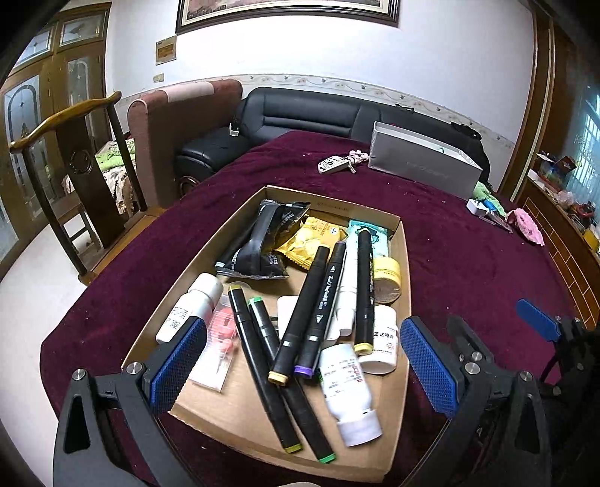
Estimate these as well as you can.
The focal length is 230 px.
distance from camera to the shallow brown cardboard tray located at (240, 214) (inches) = 10.7
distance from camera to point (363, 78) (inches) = 49.0
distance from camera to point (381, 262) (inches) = 8.9
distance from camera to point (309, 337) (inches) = 6.2
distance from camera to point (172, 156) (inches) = 43.7
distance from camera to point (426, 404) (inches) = 6.0
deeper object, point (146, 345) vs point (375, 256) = point (375, 256)
